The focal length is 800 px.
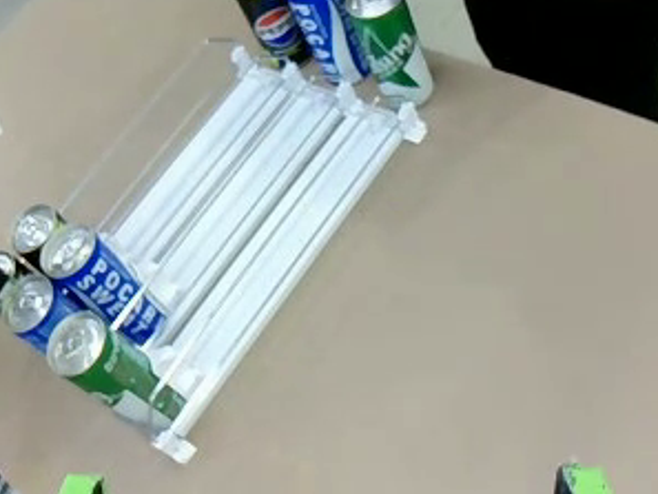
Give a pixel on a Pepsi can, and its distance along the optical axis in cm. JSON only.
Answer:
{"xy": [271, 16], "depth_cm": 78.0}

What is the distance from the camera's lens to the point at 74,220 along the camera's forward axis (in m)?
0.85

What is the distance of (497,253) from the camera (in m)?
0.66

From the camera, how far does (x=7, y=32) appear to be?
1.12 meters

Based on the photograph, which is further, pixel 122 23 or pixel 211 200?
pixel 122 23

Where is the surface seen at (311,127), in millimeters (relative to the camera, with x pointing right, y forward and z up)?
(-18, 794, 119)

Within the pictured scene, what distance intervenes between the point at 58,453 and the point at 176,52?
49.2 cm

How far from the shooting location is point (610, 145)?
0.68m

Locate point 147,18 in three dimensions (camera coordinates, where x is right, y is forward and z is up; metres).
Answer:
(-0.236, 0.997, 0.294)

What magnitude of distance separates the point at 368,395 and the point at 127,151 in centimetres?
41.7

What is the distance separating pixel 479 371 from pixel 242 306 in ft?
0.72

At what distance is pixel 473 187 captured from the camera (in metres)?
0.70

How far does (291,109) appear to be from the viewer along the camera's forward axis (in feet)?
2.67

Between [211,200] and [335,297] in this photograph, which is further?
[211,200]

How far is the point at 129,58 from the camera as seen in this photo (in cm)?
96.6

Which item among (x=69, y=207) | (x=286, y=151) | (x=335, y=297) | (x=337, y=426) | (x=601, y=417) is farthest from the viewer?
(x=69, y=207)

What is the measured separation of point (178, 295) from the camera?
0.74 metres

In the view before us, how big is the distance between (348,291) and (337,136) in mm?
169
